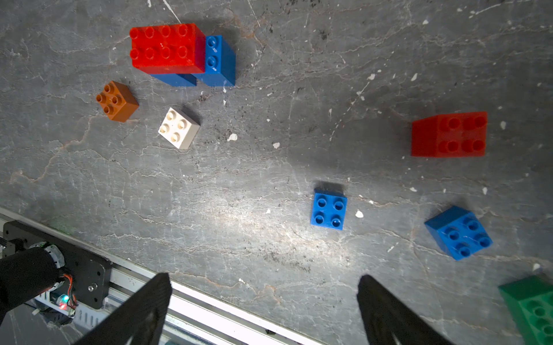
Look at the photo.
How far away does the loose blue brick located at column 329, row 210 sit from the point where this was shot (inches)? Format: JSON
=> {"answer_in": 7.5}
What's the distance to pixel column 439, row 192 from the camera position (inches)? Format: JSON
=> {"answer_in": 7.4}
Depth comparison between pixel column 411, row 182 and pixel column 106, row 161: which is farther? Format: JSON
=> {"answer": "pixel column 106, row 161"}
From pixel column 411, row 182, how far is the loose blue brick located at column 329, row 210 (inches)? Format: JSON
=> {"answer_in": 3.4}
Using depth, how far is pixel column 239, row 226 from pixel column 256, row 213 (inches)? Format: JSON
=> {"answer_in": 1.1}
